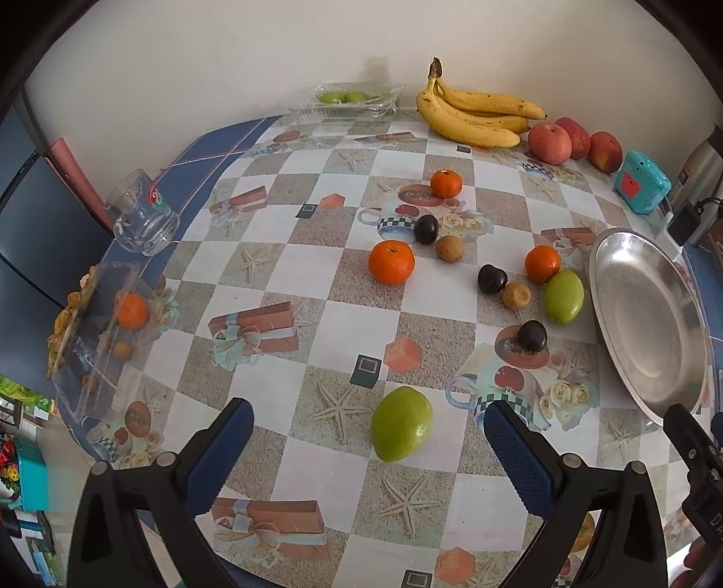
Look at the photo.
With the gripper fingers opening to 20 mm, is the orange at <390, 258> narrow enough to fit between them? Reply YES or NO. NO.
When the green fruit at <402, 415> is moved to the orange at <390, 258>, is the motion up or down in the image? up
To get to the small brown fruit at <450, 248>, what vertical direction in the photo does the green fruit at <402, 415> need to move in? up
